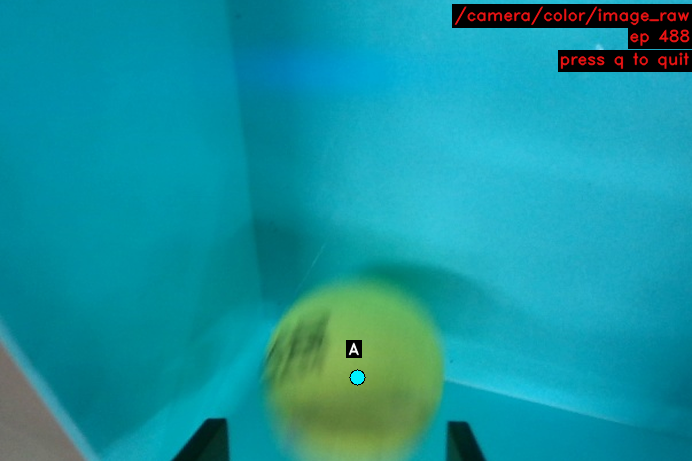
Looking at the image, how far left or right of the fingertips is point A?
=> Right 0.6 centimetres.
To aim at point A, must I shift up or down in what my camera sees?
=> Up.
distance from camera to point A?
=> 16.7 centimetres.
